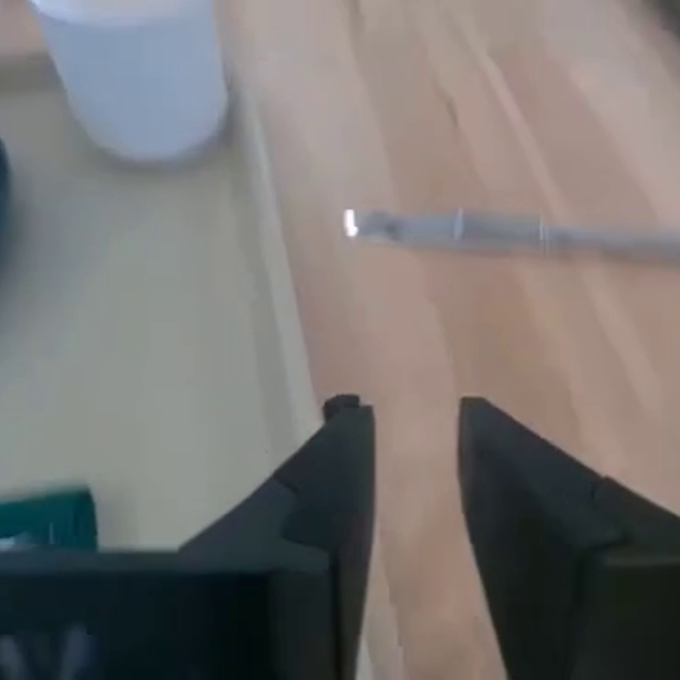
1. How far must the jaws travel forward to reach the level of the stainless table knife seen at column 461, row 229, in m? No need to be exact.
approx. 0.23 m
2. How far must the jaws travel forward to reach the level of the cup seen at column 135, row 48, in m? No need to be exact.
approx. 0.21 m
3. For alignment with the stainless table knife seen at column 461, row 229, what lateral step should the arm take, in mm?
right 46 mm
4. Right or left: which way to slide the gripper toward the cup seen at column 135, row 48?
left
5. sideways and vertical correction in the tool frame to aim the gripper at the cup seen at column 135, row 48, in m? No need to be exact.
left 0.11 m, up 0.08 m
